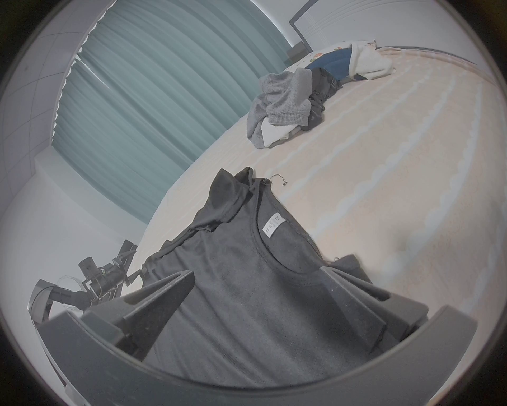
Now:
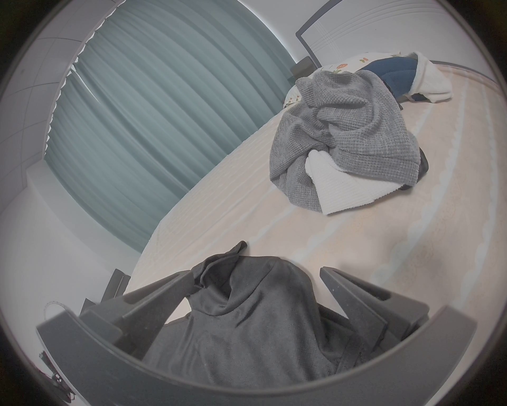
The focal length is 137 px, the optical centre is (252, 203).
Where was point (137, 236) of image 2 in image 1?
[145, 208]
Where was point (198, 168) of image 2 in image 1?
[201, 142]
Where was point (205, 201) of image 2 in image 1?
[207, 162]
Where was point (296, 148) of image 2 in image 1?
[257, 117]
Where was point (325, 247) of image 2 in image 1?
[263, 159]
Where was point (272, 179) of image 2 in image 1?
[249, 137]
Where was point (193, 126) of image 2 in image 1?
[196, 104]
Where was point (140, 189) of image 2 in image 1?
[148, 163]
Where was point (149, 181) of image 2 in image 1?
[156, 155]
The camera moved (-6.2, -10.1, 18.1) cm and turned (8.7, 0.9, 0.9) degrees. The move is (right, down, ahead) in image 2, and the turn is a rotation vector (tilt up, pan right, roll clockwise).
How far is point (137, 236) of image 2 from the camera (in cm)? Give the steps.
Match in image 1: (145, 208)
Lens distortion: too large to triangulate
Estimated depth ~ 169.9 cm
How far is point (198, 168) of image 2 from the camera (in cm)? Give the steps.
Match in image 1: (201, 142)
Lens distortion: too large to triangulate
Estimated depth ~ 133.6 cm
